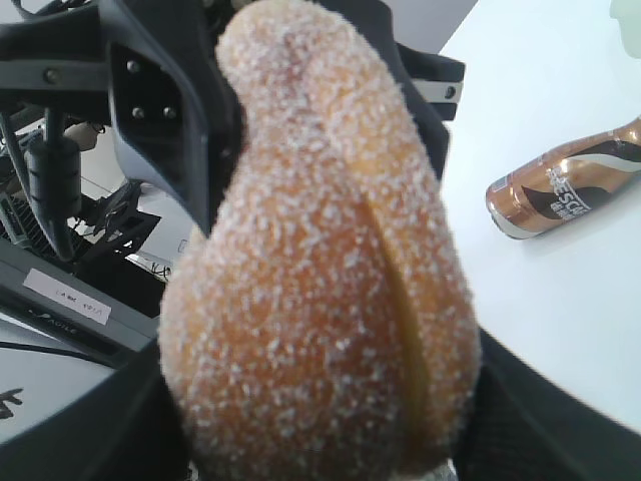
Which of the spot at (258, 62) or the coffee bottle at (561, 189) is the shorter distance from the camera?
spot at (258, 62)
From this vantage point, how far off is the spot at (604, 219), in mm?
409
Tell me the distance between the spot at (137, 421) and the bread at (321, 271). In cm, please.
3.7
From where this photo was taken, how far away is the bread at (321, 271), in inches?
2.8
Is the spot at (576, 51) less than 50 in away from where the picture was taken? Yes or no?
yes
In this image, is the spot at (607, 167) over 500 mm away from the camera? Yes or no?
no
